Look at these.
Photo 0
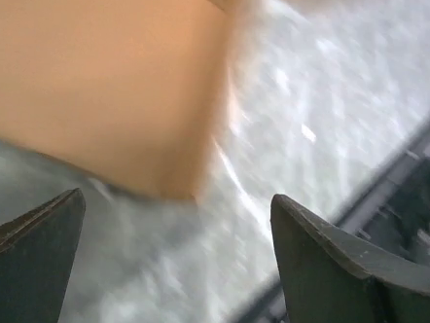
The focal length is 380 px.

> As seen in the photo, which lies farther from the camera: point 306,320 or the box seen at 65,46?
The box seen at 65,46
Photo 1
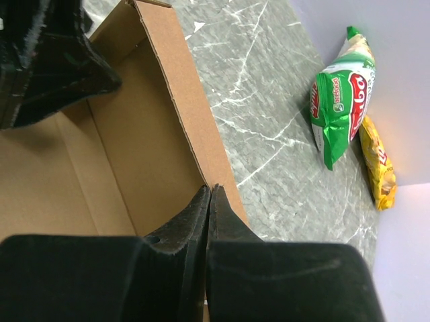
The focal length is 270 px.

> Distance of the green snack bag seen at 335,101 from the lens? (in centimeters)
42.1 cm
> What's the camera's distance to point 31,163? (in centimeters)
19.2 cm
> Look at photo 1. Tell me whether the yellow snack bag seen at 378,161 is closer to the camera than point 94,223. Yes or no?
No
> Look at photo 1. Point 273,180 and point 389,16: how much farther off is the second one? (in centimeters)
10.7 cm
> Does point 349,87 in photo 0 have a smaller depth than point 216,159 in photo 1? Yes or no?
No
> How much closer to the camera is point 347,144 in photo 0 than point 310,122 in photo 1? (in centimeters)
16.4 cm
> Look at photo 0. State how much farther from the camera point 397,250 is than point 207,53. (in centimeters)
13.5 cm
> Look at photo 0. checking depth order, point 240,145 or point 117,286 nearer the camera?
Point 117,286
